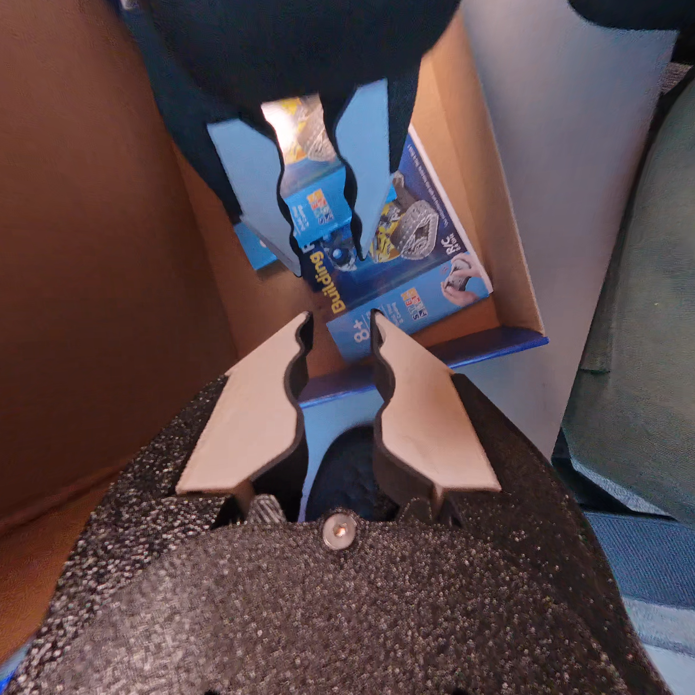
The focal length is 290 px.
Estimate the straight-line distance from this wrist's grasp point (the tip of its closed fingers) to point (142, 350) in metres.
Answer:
0.10

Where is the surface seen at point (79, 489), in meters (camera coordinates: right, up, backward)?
(-0.095, -0.050, -0.103)

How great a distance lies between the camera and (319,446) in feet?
0.84

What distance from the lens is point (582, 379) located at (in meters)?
0.25

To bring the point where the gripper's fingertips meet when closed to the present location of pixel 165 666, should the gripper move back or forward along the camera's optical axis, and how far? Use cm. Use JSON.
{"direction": "back", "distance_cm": 11.4}

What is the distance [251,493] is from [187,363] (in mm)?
134

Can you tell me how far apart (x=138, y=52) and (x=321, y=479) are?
0.36 metres

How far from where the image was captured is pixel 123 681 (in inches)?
1.46

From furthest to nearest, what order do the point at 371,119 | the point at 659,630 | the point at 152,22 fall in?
the point at 659,630 → the point at 371,119 → the point at 152,22

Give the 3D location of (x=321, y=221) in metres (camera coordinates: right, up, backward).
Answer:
(-0.021, 0.100, -0.231)

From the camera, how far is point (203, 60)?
80mm

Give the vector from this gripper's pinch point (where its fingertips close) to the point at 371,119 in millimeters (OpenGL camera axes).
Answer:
(10, 84, 26)

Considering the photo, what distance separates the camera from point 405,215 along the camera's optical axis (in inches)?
9.19

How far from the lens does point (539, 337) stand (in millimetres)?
182

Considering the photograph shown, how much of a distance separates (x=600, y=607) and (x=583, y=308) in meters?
0.26

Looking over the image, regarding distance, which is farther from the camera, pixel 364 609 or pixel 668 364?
pixel 668 364

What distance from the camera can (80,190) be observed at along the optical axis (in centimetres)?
13.5

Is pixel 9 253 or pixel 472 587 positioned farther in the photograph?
pixel 9 253

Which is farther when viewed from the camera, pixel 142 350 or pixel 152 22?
pixel 142 350

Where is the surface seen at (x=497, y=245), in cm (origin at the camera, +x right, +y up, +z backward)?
(11.1, 7.5, -21.6)

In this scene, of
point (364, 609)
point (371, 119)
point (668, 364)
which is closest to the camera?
point (364, 609)

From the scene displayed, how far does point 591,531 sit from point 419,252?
8.30 inches

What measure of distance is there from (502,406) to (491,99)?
245 millimetres

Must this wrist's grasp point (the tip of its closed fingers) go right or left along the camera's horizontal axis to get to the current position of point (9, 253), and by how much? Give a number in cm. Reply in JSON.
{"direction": "left", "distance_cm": 11.7}

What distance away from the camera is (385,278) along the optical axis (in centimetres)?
23.8

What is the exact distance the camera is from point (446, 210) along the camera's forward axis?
0.23m

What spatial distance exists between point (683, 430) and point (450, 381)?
20.5 cm
